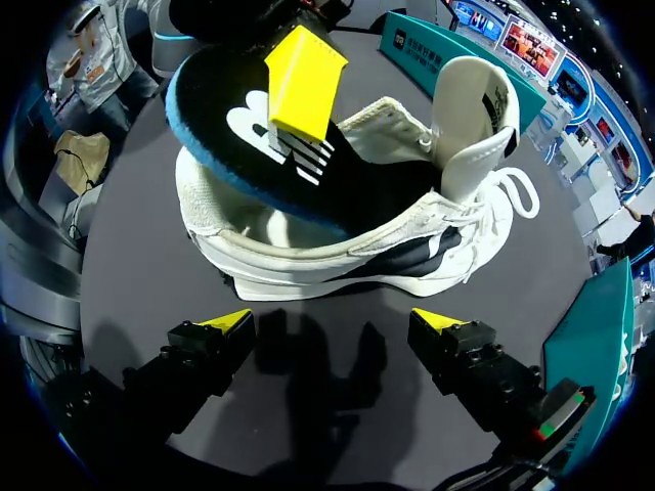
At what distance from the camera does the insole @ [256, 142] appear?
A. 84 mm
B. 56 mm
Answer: B.
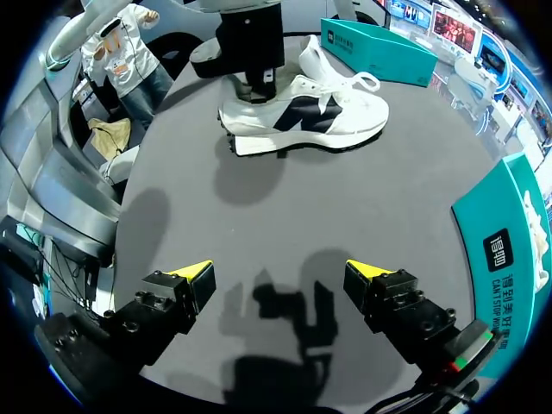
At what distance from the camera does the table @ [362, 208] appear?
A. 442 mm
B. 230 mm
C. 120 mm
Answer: B.
